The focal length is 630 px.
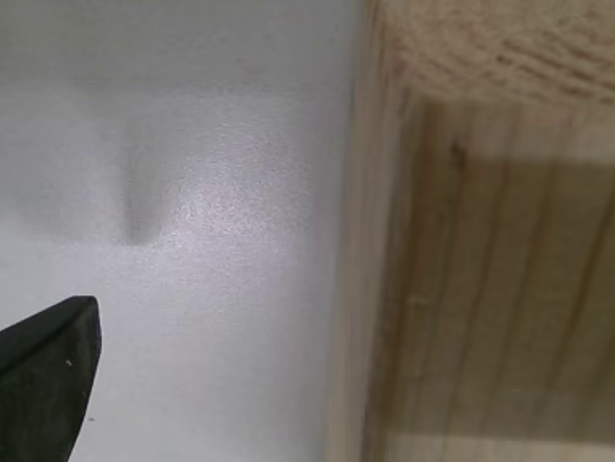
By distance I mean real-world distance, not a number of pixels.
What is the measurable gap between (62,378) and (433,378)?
0.065 metres

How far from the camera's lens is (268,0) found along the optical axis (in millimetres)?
99

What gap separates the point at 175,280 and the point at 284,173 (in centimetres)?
3.3

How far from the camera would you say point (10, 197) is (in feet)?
0.384

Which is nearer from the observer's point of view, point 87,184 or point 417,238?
point 417,238

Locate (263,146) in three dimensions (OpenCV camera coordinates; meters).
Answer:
(-0.008, -0.015, 0.112)

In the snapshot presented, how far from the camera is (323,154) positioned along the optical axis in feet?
0.369

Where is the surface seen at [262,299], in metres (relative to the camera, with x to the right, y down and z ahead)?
(-0.009, 0.014, 0.130)

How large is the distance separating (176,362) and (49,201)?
0.150ft

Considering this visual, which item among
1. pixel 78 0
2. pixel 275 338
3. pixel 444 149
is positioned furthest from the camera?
pixel 275 338

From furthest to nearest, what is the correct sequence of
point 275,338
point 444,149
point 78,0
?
point 275,338 → point 78,0 → point 444,149

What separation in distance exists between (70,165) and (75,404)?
43mm

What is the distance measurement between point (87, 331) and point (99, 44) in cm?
4.9

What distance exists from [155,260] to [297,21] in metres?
0.055

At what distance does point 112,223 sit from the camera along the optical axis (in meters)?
0.120

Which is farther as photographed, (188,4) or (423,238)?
(188,4)

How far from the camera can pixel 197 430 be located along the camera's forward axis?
5.90 inches

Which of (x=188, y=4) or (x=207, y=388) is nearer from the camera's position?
(x=188, y=4)

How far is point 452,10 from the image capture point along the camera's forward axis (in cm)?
6.8

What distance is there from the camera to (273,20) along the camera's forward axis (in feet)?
0.329

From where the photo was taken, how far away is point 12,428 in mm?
80

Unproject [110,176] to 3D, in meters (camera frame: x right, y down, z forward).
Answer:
(-0.037, -0.010, 0.115)

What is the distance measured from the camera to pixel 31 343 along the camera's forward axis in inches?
3.45
